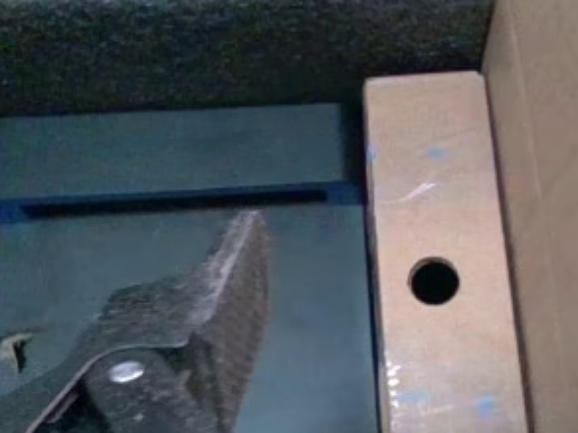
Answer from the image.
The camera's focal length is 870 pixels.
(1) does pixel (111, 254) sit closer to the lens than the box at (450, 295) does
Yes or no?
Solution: No.
